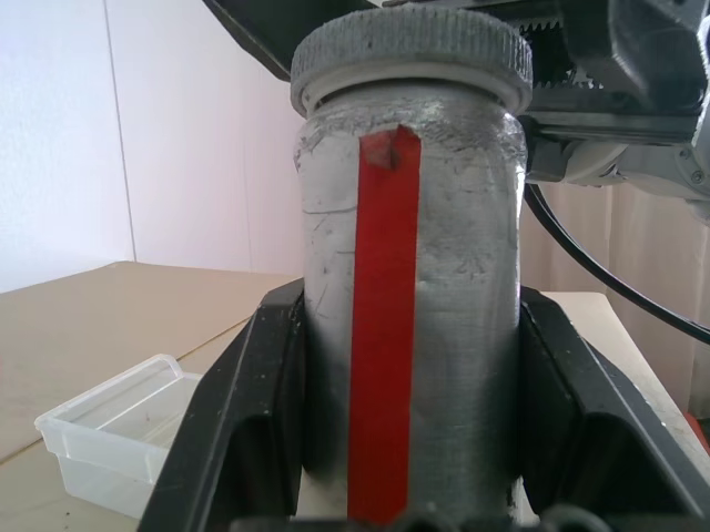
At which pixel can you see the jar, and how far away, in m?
(409, 333), 0.064 m

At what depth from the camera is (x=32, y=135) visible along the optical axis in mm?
638

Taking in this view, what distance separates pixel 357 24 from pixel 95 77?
2.752ft

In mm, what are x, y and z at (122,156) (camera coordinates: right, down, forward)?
(-417, -203, 780)

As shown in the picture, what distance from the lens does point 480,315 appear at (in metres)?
0.067

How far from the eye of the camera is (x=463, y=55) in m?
0.062

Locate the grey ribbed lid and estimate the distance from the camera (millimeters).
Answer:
[409, 50], 62 millimeters

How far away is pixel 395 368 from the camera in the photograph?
0.065m

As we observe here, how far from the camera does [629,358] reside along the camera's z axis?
0.376 metres

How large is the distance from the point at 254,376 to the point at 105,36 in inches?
34.72

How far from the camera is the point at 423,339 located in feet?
0.212

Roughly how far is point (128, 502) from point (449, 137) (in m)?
0.229

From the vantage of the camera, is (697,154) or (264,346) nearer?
(264,346)

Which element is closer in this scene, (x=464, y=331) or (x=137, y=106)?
(x=464, y=331)

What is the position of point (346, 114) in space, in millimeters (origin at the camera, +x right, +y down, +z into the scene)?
(-1, -24, 67)

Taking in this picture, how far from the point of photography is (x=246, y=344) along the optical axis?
6.8 cm

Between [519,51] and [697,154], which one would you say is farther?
[697,154]

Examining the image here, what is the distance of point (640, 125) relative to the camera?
82mm

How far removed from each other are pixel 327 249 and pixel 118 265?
0.837m

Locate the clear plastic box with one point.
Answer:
[111,431]
